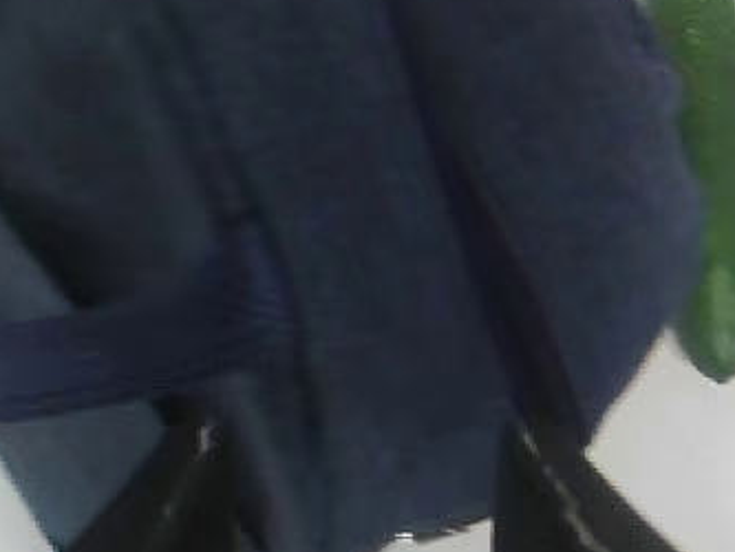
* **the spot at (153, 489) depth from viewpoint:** 10.0 cm.
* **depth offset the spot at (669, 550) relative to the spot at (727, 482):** -34.5 cm.
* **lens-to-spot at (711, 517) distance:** 43.1 cm.
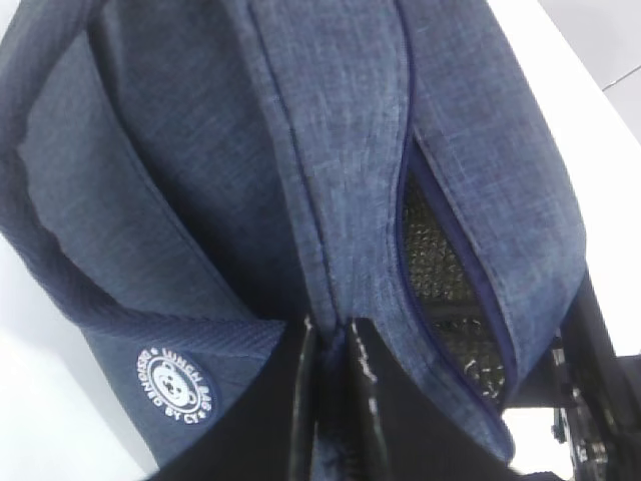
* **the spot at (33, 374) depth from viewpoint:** 21.4 cm.
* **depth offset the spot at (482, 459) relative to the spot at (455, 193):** -7.4 cm.
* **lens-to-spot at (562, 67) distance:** 56.5 cm.
